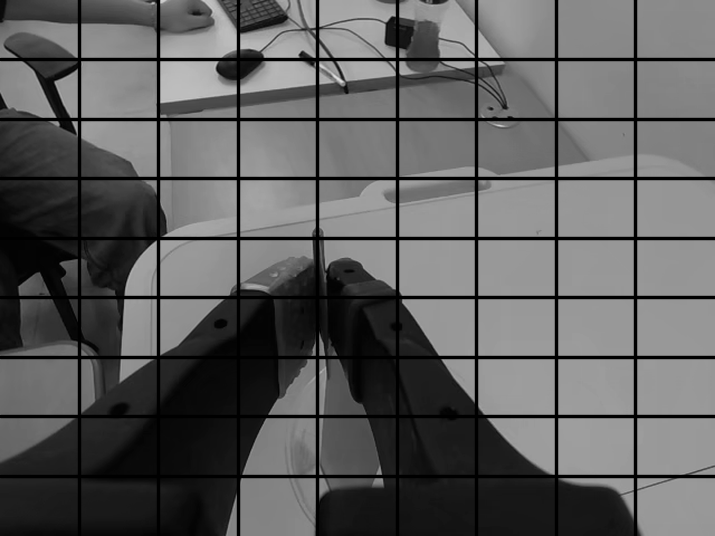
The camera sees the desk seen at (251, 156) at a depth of 0.729 meters.
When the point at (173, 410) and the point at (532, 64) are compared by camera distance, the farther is the point at (532, 64).
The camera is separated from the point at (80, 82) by 1.892 meters.
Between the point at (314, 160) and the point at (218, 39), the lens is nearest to the point at (314, 160).
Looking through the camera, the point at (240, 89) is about 0.812 meters away.
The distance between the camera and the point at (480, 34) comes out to 0.954 meters.
